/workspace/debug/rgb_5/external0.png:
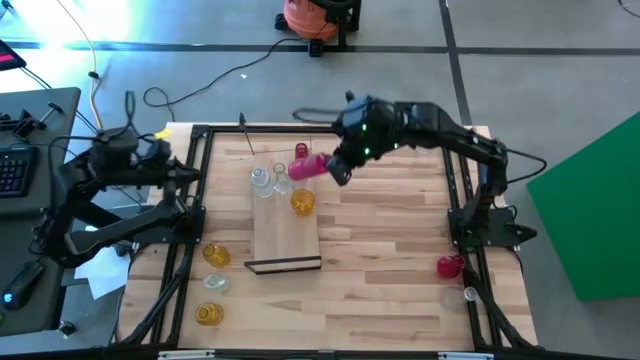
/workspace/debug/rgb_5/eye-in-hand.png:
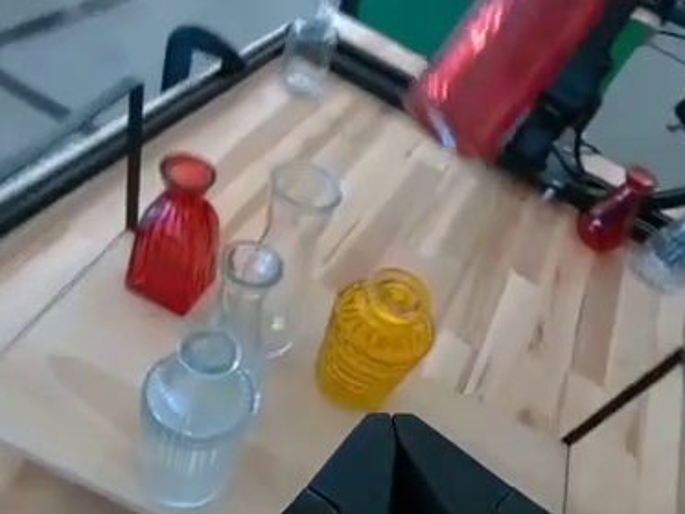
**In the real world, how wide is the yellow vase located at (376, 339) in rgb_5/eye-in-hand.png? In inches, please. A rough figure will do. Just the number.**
3

